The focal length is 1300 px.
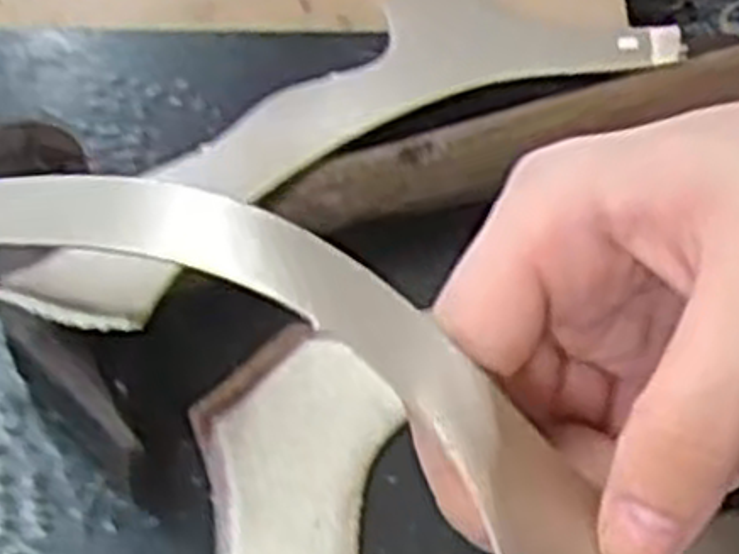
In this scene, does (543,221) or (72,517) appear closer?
(543,221)

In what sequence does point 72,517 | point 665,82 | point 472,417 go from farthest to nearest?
point 665,82, point 72,517, point 472,417

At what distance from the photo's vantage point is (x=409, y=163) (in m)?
0.311

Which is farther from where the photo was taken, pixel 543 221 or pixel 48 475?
pixel 48 475

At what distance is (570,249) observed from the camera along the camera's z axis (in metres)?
0.228

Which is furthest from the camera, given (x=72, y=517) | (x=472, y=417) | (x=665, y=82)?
(x=665, y=82)

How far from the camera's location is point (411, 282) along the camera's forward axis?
1.023ft

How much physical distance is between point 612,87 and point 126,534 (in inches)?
6.37

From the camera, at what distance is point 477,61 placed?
13.60 inches

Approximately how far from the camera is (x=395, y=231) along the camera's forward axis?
30.8cm

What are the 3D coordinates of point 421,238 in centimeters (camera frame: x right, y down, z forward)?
(1.2, -0.9, 31.0)

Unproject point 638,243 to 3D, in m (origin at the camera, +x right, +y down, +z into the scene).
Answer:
(0.047, -0.006, 0.227)

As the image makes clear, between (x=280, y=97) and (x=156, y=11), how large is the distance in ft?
0.351

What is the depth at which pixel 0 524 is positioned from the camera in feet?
0.893

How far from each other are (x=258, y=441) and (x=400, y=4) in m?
0.151

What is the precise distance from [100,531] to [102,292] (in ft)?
0.169

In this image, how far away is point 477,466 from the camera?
0.722 feet

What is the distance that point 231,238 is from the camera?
0.739ft

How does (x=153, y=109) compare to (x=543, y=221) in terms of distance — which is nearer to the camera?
(x=543, y=221)

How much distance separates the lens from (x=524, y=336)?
227 mm

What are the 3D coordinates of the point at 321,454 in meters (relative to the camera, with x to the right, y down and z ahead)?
(-0.010, 0.038, 0.279)

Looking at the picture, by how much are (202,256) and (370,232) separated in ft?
0.287
